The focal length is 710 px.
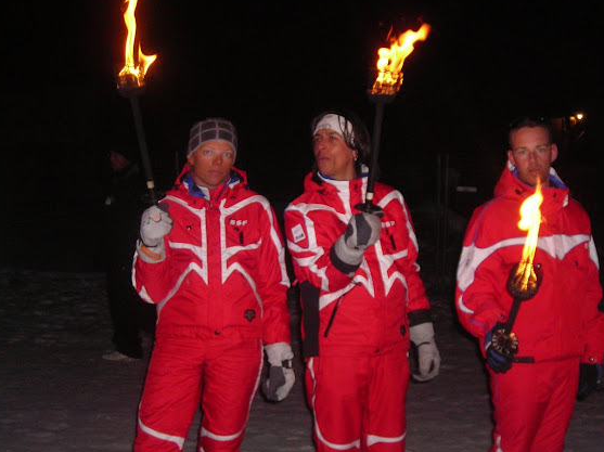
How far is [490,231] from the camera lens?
3356 millimetres

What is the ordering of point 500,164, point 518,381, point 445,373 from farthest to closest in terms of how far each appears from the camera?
point 500,164 > point 445,373 > point 518,381

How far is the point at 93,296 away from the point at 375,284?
861 centimetres

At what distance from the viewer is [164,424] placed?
3.29 meters

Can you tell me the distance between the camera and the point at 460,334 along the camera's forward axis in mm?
8708

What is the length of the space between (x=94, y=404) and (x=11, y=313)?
461 centimetres

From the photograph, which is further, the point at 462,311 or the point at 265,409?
the point at 265,409

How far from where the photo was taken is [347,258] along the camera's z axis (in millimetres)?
3238

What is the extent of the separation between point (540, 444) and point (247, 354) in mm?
1460

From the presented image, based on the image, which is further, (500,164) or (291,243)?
(500,164)

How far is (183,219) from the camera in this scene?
11.4ft

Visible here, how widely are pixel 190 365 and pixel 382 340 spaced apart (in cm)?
93

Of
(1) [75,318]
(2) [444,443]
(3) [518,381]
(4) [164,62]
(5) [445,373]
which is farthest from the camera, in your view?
(4) [164,62]

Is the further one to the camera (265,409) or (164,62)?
(164,62)

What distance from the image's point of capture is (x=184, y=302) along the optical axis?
3418mm

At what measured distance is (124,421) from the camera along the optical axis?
18.0ft

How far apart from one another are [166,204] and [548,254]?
1.82 meters

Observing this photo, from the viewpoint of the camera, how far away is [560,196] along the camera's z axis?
3372mm

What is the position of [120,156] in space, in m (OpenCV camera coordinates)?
(-1.68, -0.64, 6.62)

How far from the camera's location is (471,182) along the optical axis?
53.8 feet

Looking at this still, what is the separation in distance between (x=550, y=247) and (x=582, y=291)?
0.30 metres

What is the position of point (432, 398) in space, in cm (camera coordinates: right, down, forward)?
(113, 150, 611)

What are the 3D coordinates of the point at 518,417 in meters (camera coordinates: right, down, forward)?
(1.01, 0.89, 3.24)
